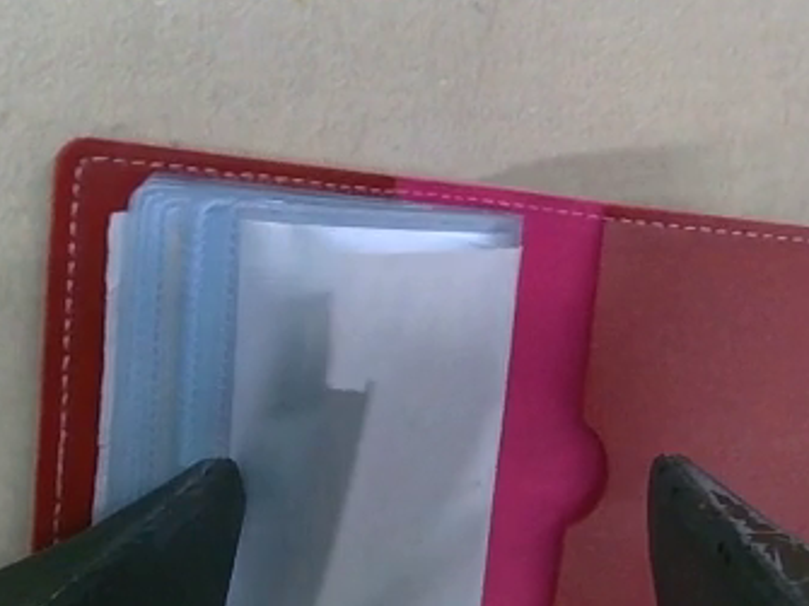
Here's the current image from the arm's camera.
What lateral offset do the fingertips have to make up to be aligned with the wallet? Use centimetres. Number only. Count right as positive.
5.1
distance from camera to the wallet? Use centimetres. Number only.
18.0
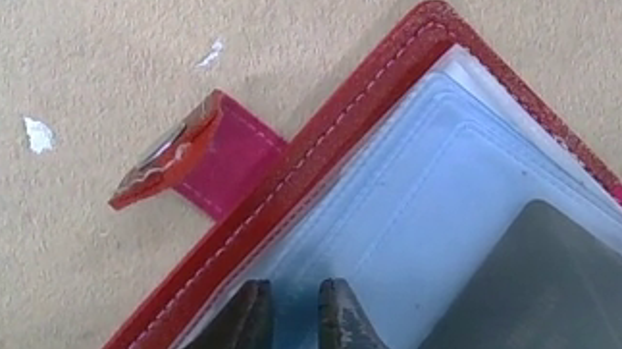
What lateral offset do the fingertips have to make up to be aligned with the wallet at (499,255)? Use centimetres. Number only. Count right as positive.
4.1
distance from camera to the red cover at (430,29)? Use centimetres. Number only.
15.3
